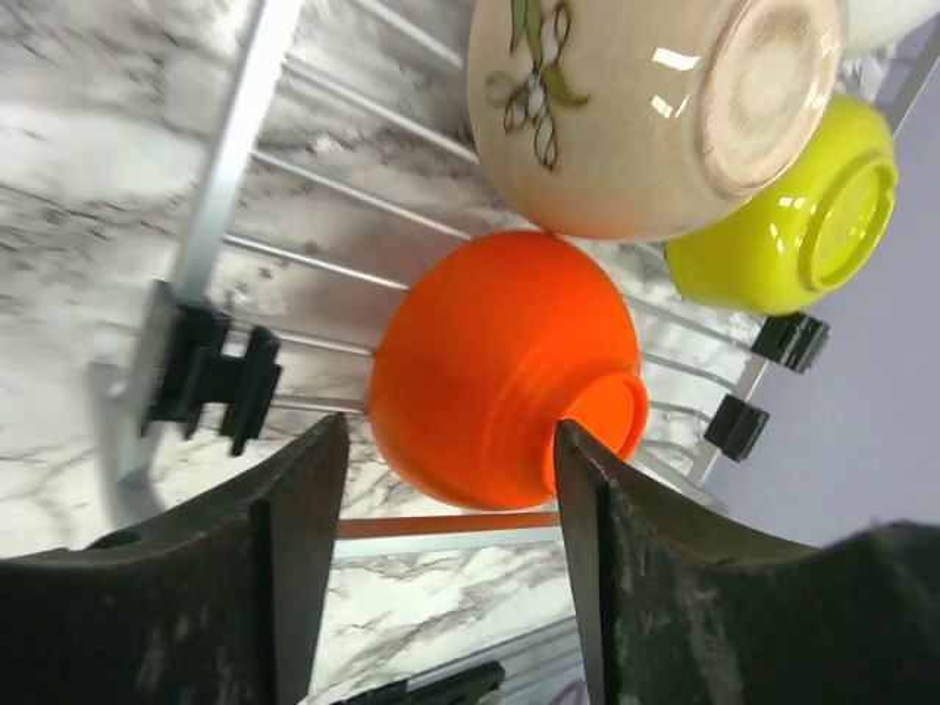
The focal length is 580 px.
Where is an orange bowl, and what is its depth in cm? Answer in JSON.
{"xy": [494, 367], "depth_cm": 16.9}
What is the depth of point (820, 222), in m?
0.207
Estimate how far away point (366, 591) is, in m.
0.317
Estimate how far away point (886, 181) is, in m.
0.215
